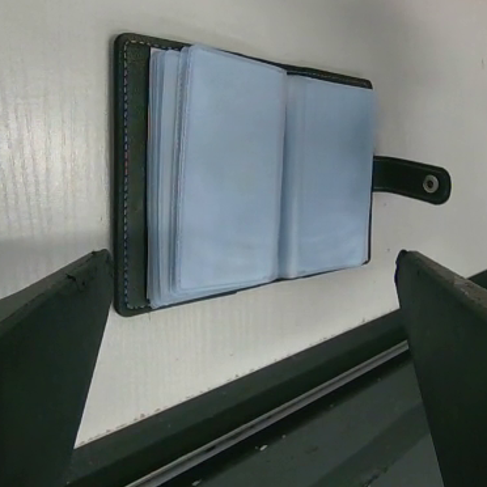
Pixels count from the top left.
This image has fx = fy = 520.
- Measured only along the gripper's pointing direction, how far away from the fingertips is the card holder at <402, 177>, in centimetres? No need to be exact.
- 12 centimetres more.
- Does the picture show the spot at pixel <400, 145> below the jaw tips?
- No.
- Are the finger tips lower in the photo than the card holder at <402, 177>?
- Yes.
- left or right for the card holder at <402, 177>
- Right, I think.
